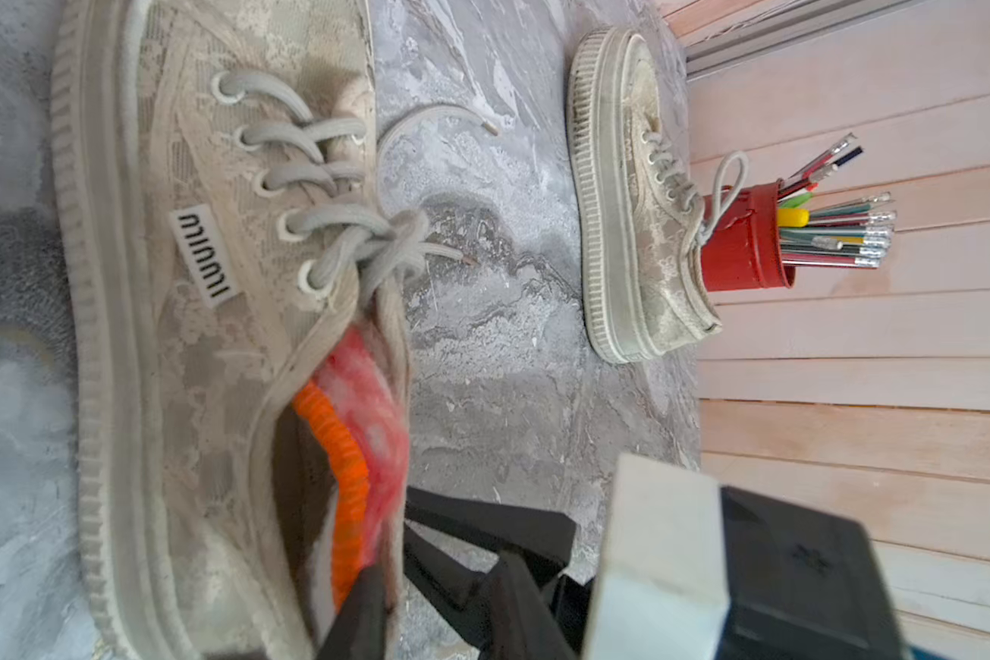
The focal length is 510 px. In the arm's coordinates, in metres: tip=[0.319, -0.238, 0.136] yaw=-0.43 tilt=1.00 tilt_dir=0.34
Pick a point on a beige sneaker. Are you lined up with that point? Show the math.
Beige sneaker: pixel (234, 248)
Spot straight below the gripper: (178, 490)
Gap right in the picture ≈ -0.013 m, after correcting for the viewing angle (in raw pixels, the point is right of the landing spot)
Gap up in the picture ≈ 0.067 m
Picture right, in the arm's axes = (cos(yaw), sin(yaw)) = (cos(-0.43), sin(-0.43)) = (0.909, -0.417)
Picture up, in the arm's axes = (-sin(yaw), cos(yaw)) = (0.417, 0.909)
Move = gap right × picture right + gap up × picture up = -0.013 × (0.909, -0.417) + 0.067 × (0.417, 0.909) = (0.016, 0.066) m
New position = tip + move = (0.319, -0.238) + (0.016, 0.066) = (0.335, -0.172) m
Length of the move = √(0.016² + 0.066²) = 0.068 m
Lined up (within 0.02 m)? 0.068 ≥ 0.02, so no
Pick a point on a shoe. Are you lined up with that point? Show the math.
Shoe: pixel (644, 226)
Spot straight below the gripper: (178, 490)
Gap right in the picture ≈ 0.291 m
Gap up in the picture ≈ 0.136 m
Picture right, in the arm's axes = (cos(yaw), sin(yaw)) = (cos(-0.43), sin(-0.43)) = (0.909, -0.417)
Picture up, in the arm's axes = (-sin(yaw), cos(yaw)) = (0.417, 0.909)
Move = gap right × picture right + gap up × picture up = 0.291 × (0.909, -0.417) + 0.136 × (0.417, 0.909) = (0.321, 0.002) m
New position = tip + move = (0.319, -0.238) + (0.321, 0.002) = (0.640, -0.236) m
Length of the move = √(0.321² + 0.002²) = 0.321 m
Lined up (within 0.02 m)? 0.321 ≥ 0.02, so no
